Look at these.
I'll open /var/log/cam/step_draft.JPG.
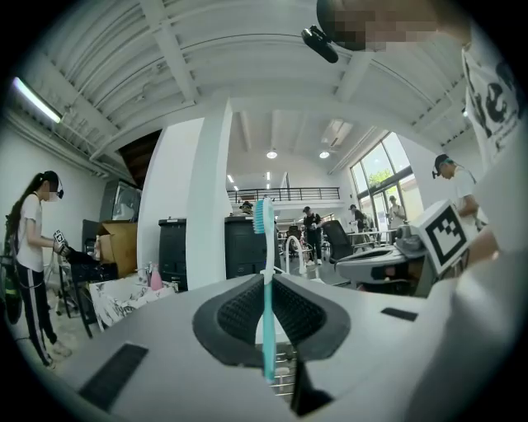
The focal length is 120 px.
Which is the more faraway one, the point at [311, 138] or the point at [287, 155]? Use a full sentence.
Checking the point at [311, 138] against the point at [287, 155], the farther from the camera turns out to be the point at [287, 155].

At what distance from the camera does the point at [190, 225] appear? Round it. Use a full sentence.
The point at [190, 225] is at a depth of 0.8m.

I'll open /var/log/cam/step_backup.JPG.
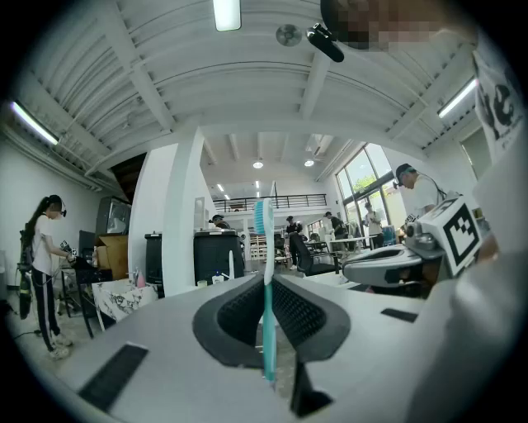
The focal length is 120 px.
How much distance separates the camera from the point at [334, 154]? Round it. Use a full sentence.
The point at [334, 154] is at a depth of 5.2m.

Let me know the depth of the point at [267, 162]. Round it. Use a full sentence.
The image puts the point at [267, 162] at a depth of 7.3m.

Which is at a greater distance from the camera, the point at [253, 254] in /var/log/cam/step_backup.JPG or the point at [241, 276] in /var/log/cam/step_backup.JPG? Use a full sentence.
Of the point at [253, 254] in /var/log/cam/step_backup.JPG and the point at [241, 276] in /var/log/cam/step_backup.JPG, the camera is farther from the point at [253, 254] in /var/log/cam/step_backup.JPG.

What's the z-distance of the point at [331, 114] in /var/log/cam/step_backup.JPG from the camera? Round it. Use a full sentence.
The depth of the point at [331, 114] in /var/log/cam/step_backup.JPG is 1.5m.

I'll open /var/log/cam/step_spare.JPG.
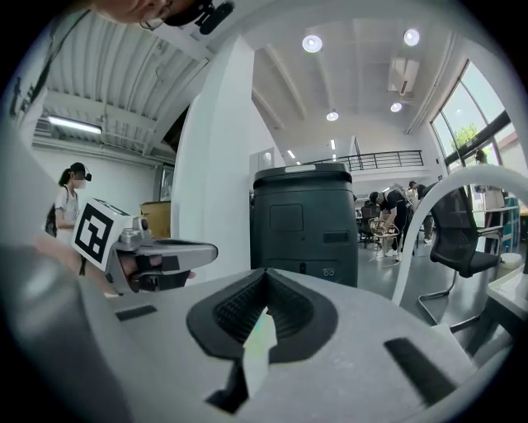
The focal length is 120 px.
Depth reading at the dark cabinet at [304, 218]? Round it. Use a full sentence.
Judging by eye, the dark cabinet at [304, 218] is 0.5m from the camera.

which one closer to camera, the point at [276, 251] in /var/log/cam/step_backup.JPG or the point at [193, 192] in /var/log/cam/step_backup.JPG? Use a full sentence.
Depth-wise, of the point at [276, 251] in /var/log/cam/step_backup.JPG and the point at [193, 192] in /var/log/cam/step_backup.JPG, the nearer is the point at [193, 192] in /var/log/cam/step_backup.JPG.

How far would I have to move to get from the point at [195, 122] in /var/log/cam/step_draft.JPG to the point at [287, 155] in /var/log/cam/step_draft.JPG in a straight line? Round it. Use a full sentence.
The point at [195, 122] in /var/log/cam/step_draft.JPG and the point at [287, 155] in /var/log/cam/step_draft.JPG are 6.3m apart.

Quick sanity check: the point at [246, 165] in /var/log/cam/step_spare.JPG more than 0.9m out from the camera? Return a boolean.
False

